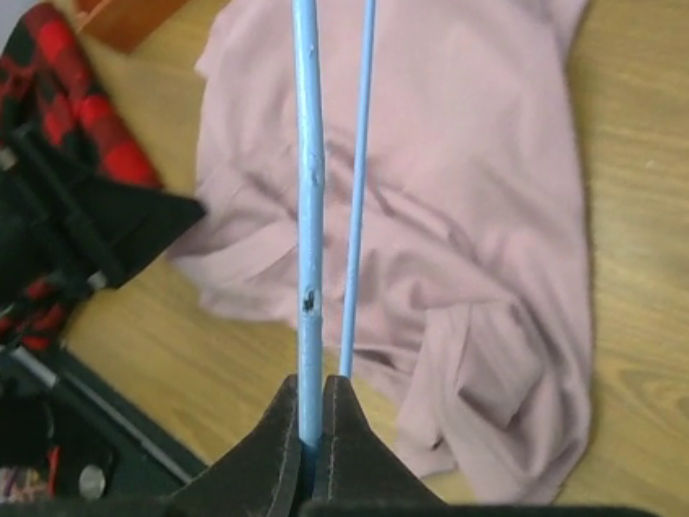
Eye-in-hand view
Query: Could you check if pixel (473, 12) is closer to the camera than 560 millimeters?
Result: yes
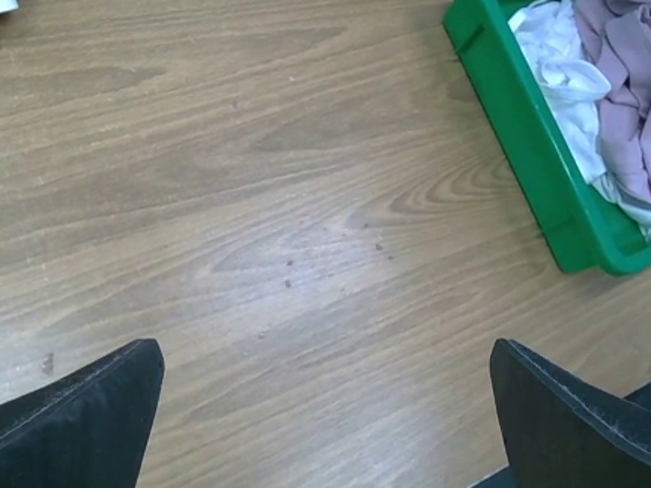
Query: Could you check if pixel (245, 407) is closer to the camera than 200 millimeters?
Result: no
